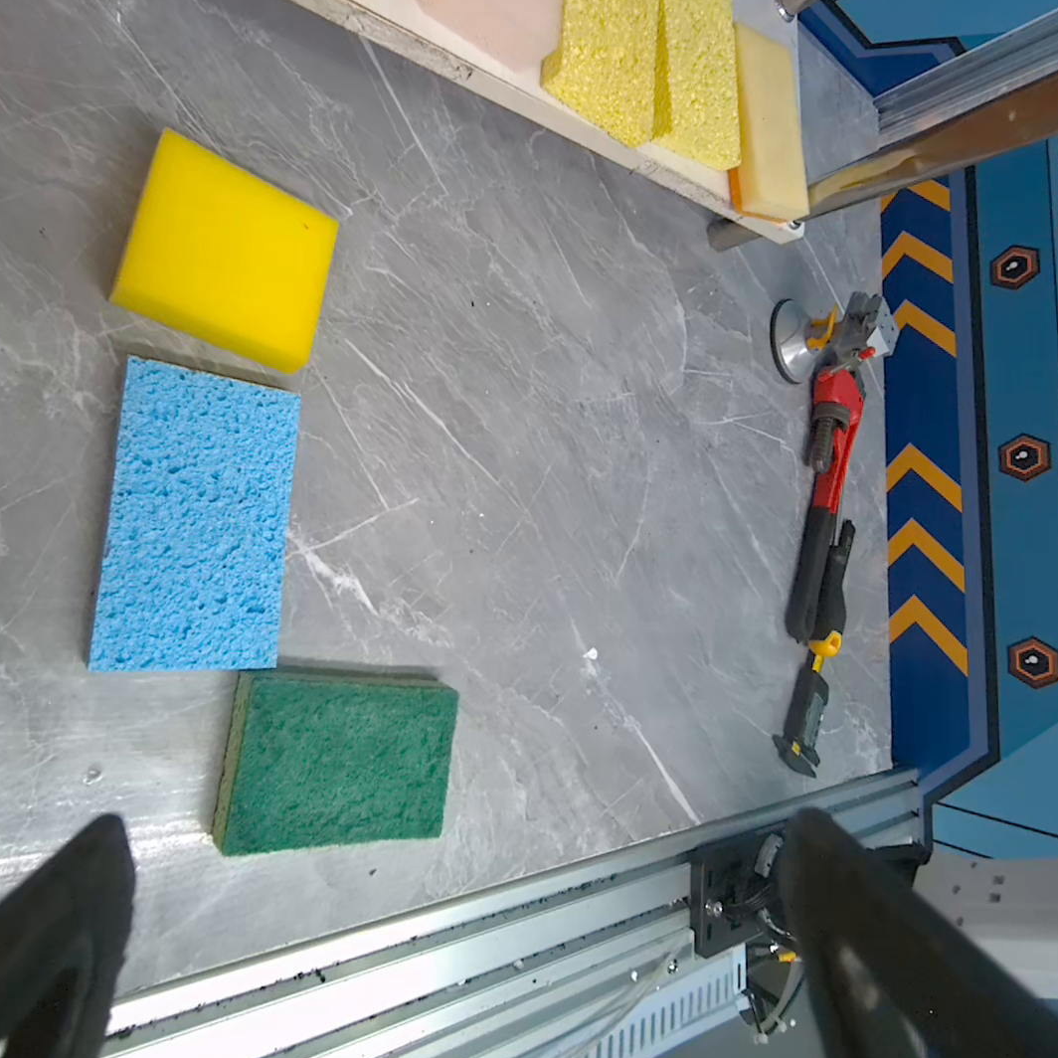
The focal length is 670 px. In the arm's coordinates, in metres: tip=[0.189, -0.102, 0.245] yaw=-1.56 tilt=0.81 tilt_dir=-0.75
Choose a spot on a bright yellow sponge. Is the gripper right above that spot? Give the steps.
Bright yellow sponge: at (693, 130)
Where the gripper would land: (128, 648)
Error right in the picture ≈ 0.305 m
Error up in the picture ≈ 0.282 m
Picture right, in the arm's axes = (cos(yaw), sin(yaw)) = (cos(-1.56), sin(-1.56)) = (0.011, -1.000)
Picture up, in the arm's axes = (-sin(yaw), cos(yaw)) = (1.000, 0.011)
Move = error right * picture right + error up * picture up = 0.305 * (0.011, -1.000) + 0.282 * (1.000, 0.011) = (0.285, -0.302) m
New position = tip + move = (0.189, -0.102) + (0.285, -0.302) = (0.474, -0.404) m
Length of the move = sqrt(0.285^2 + (-0.302)^2) = 0.415 m
Lined up (within 0.02 m)? 0.415 >= 0.02, so no
